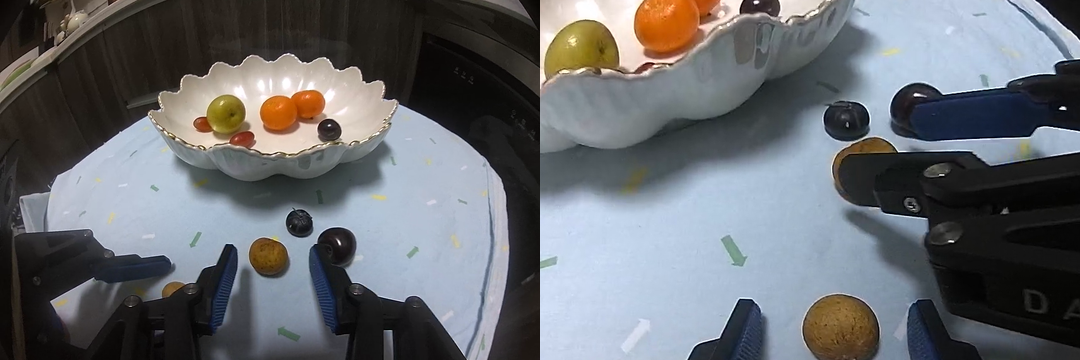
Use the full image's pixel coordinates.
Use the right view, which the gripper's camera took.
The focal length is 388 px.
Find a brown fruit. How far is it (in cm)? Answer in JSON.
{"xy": [840, 328], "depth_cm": 10.9}
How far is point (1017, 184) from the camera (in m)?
0.073
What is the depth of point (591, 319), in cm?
12.3
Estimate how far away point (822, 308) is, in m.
0.114
